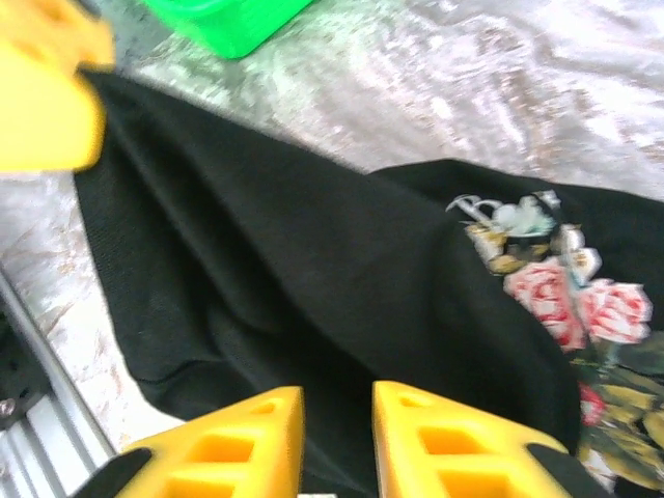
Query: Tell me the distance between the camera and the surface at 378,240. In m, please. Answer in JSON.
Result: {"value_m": 0.110}
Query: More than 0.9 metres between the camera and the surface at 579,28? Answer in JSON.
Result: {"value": false}
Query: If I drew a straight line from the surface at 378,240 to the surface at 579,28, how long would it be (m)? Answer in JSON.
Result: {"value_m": 0.491}
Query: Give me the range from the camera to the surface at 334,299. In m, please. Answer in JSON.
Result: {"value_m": 0.112}
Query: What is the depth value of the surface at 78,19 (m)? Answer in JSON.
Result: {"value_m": 0.093}
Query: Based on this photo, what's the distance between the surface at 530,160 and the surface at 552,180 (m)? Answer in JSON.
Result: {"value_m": 0.028}
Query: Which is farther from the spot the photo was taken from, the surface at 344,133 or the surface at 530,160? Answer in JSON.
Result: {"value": "surface at 344,133"}
